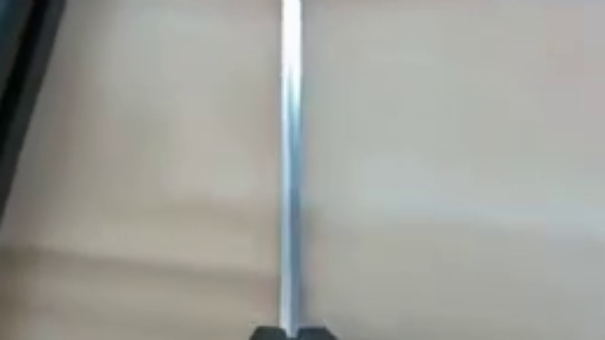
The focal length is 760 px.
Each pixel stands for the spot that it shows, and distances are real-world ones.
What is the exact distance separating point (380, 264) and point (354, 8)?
36 millimetres

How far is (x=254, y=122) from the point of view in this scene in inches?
3.80

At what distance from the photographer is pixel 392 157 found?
0.305 ft

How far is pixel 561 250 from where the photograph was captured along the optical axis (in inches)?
3.49

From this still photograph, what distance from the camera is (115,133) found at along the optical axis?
9.5cm

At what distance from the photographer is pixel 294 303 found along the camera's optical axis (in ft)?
0.29

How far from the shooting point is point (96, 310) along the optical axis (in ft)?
0.28

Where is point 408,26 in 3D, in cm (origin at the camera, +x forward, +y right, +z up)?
(10.0, 1.3, 1.8)

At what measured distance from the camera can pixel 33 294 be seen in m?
0.09

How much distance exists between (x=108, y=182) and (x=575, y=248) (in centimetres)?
5.6

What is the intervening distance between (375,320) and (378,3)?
4.2 cm

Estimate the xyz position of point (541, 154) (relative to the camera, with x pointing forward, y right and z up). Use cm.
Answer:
(9.3, 2.8, 0.2)

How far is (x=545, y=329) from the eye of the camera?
3.37 inches

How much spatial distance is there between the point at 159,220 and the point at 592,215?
5.0cm

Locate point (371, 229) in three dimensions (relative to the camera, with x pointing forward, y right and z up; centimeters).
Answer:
(8.9, 0.8, -0.7)

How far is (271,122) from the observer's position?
3.81 inches

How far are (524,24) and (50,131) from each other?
0.06 metres

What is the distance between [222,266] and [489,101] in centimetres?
3.9
